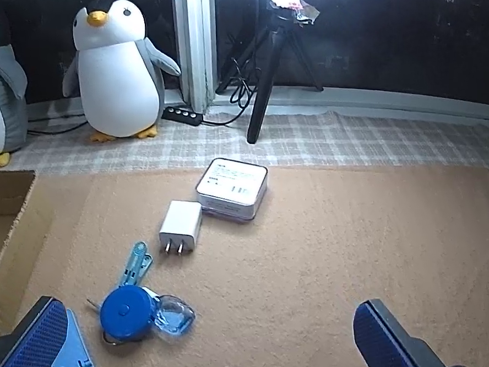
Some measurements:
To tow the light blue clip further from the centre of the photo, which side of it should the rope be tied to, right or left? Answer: Left
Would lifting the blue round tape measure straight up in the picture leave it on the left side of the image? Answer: Yes
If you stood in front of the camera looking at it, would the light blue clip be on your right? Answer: Yes
